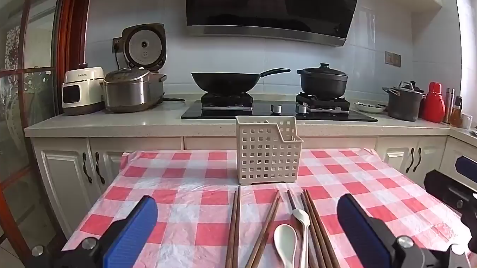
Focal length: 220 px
Numbering them 1 and 2 from the left in this photo, which gets number 1, the wok near [226, 85] or the red bottle near [433, 108]?
(A) the red bottle (B) the wok
=> B
For someone facing the camera, would it be right to tell them the rice cooker near [81, 89] is on their right compared to the wok near [226, 85]?
(A) no (B) yes
=> B
If the rice cooker near [81, 89] swapped spots with whatever lies at the centre of the frame, would the centre item head right or left?
(A) left (B) right
=> A
Is the strip of image to the left of the red bottle near [433, 108] narrower than the strip to its right?
(A) yes (B) no
=> B
